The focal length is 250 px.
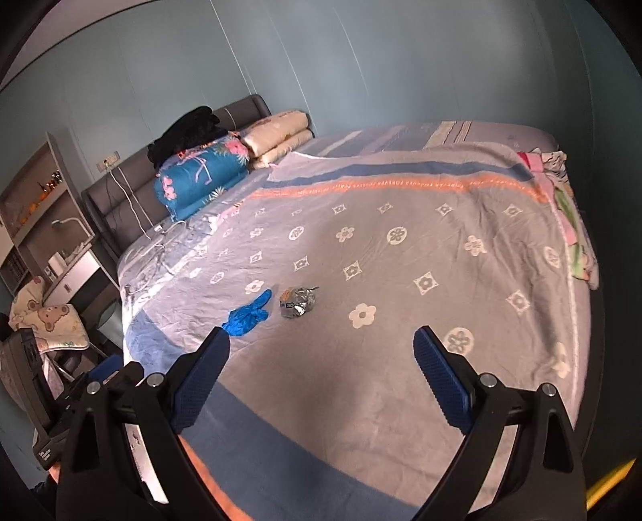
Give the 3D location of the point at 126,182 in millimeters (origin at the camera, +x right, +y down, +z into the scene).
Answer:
(-1489, -585, 1353)

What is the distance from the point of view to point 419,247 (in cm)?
43.7

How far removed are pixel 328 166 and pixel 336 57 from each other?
1.138 metres

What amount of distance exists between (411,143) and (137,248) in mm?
1747

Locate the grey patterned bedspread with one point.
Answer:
(401, 281)

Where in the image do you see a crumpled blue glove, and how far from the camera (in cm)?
(248,315), 45.7 cm

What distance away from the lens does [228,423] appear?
296 millimetres

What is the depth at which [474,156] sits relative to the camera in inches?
22.07

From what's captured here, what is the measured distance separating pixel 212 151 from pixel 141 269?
0.815 meters

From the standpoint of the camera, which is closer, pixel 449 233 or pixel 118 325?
pixel 449 233

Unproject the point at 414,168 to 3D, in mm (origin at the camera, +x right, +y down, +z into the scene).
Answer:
(268, -267, 652)

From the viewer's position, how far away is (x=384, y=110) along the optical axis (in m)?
1.406

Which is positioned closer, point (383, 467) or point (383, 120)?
point (383, 467)

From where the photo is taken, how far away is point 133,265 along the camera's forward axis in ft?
3.668

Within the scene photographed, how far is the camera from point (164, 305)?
0.645 metres

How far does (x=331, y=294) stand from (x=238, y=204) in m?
0.736

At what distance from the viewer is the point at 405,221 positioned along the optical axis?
1.644 ft

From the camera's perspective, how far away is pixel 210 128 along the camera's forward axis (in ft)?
4.419

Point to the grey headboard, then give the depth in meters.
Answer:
(142, 175), 1.438 meters

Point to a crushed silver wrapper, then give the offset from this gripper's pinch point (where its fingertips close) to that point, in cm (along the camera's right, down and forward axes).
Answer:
(298, 301), offset (-4.3, 3.6, 28.7)
